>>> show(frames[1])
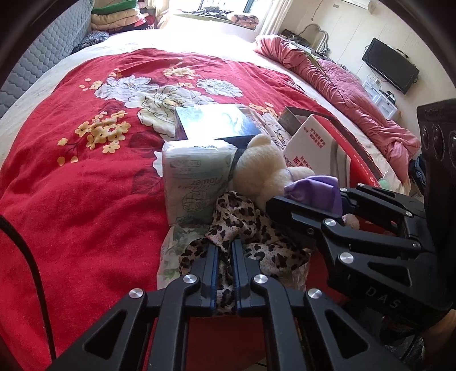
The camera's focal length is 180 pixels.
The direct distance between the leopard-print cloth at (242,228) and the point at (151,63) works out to 0.483 meters.
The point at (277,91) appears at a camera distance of 0.439 meters.
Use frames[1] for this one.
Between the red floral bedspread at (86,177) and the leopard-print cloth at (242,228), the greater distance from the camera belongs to the red floral bedspread.
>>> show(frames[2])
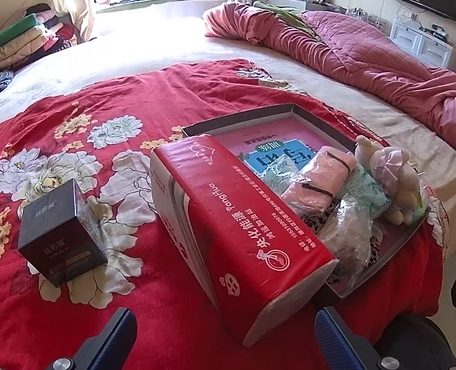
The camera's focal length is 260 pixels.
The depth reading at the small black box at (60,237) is 0.202 meters.
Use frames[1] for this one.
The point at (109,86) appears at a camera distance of 0.255 meters.
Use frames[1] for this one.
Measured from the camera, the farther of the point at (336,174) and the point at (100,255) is the point at (336,174).
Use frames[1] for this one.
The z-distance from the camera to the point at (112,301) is 0.104 meters.
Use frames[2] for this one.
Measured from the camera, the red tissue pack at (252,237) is 0.167 meters away.
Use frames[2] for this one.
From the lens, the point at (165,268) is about 0.239 meters away.
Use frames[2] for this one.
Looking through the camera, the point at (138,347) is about 0.176 meters away.
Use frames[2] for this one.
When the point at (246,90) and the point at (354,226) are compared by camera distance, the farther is the point at (246,90).
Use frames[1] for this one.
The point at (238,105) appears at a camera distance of 0.298 meters.
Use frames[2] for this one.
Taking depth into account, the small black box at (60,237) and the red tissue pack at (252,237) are 0.176 meters apart.
